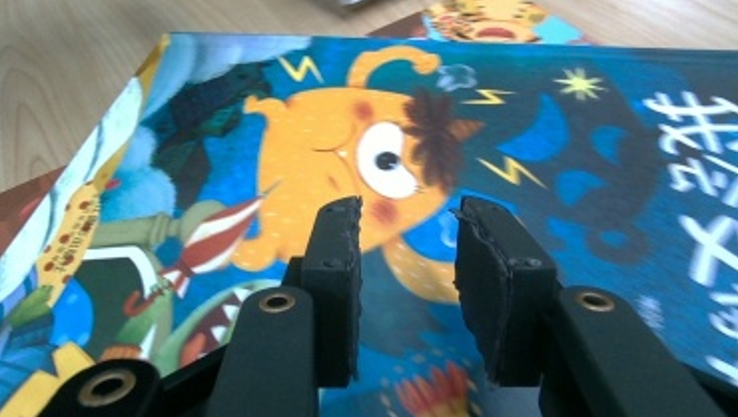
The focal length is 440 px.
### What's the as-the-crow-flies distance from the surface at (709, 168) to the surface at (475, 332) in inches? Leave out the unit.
4.3

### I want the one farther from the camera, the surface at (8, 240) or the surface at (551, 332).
surface at (8, 240)

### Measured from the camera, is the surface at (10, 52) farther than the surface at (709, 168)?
yes

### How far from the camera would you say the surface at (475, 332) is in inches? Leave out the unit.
3.4

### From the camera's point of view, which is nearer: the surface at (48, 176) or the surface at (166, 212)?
surface at (166, 212)

